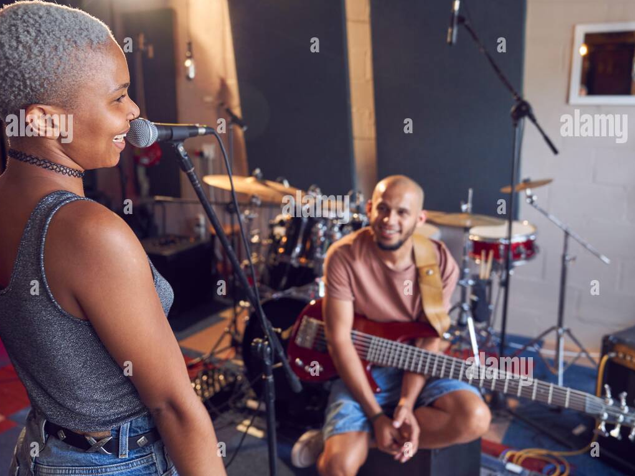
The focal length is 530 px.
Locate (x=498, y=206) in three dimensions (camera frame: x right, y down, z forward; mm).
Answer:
(1344, -236, 3924)

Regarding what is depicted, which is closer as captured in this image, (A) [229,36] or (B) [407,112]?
(B) [407,112]

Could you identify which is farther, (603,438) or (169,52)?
(169,52)

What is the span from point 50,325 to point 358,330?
1631 mm

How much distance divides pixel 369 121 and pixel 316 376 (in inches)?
104

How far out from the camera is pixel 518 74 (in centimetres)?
368

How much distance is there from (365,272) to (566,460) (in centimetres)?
149

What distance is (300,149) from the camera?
15.5ft

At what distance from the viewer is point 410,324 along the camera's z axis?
2309 millimetres

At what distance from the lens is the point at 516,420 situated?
3.07m

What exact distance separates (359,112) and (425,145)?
69 cm

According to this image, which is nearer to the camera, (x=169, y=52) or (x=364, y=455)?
(x=364, y=455)

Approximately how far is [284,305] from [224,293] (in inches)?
80.2

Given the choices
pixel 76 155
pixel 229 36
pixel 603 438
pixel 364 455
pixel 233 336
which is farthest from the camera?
pixel 229 36

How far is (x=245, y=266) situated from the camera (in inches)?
158

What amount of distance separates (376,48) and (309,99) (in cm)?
74

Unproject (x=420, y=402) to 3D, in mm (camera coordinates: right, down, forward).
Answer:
(440, 704, 2255)

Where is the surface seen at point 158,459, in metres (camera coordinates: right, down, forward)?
(-0.30, 0.42, 1.01)

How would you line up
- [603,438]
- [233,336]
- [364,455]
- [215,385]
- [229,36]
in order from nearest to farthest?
[364,455] < [603,438] < [215,385] < [233,336] < [229,36]

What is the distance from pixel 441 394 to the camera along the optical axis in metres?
2.22

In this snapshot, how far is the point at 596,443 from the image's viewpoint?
2.68 meters

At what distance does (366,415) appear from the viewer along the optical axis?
7.22 ft

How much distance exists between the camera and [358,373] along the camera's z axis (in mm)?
2207
